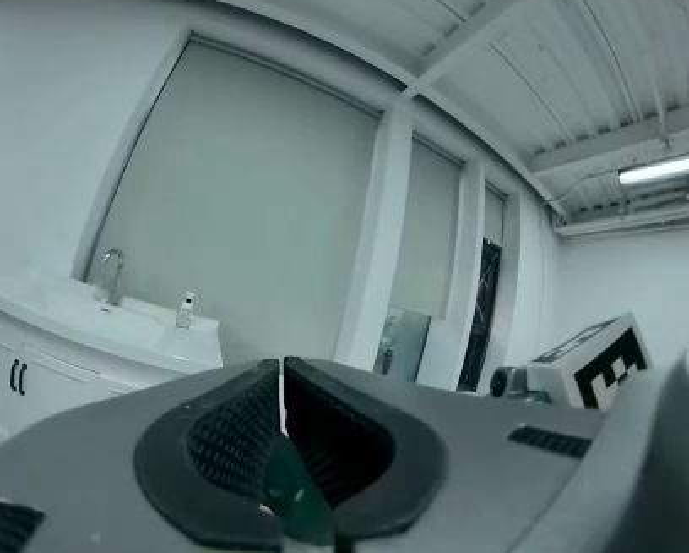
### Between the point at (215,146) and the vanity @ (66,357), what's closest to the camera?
The vanity @ (66,357).

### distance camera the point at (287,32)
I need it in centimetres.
126.9 centimetres.

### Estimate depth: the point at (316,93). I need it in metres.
1.581 metres.

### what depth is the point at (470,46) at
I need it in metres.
1.254 metres.

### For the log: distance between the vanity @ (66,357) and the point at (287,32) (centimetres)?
218.4 centimetres.

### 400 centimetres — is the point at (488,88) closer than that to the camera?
Yep.

